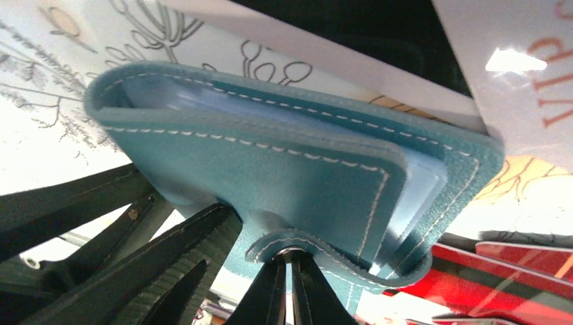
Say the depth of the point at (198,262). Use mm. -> 80
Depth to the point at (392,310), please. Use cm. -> 14.7
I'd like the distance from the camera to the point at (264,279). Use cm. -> 7.3
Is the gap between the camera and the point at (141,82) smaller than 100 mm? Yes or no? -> yes
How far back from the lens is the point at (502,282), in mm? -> 80
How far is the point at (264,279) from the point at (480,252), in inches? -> 2.2
